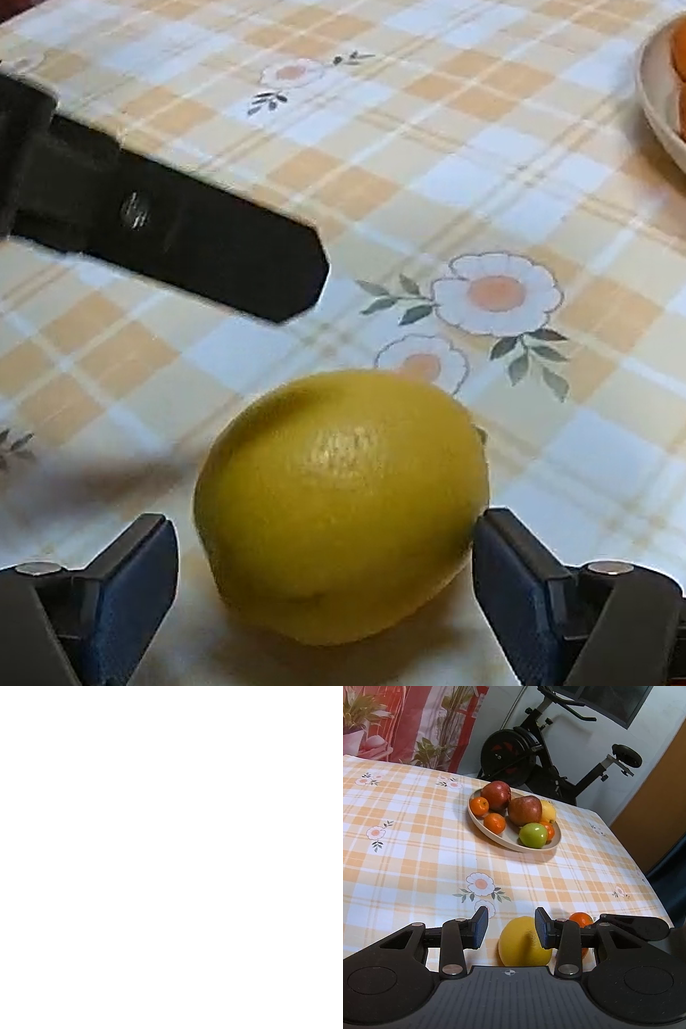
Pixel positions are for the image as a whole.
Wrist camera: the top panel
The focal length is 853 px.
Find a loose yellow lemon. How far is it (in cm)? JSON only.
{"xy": [343, 503], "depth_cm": 13.4}
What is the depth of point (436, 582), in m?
0.143
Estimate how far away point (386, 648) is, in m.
0.181
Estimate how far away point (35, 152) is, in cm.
9.7
